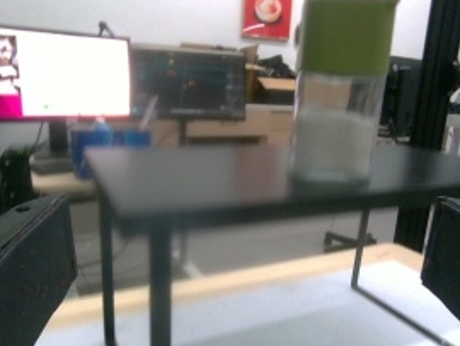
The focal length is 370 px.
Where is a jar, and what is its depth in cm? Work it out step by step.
Position in the image: (341, 80)
Endpoints: (298, 76), (382, 91)
Size in the image = sqrt((382 - 298)^2 + (91 - 76)^2) = 85 px
Physical size ≈ 5.8 cm
Depth = focal length * physical size / size in the image = 370 * 5.8 / 85 = 25.2 cm
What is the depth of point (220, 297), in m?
0.51
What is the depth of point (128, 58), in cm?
158.1
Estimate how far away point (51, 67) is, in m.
1.48
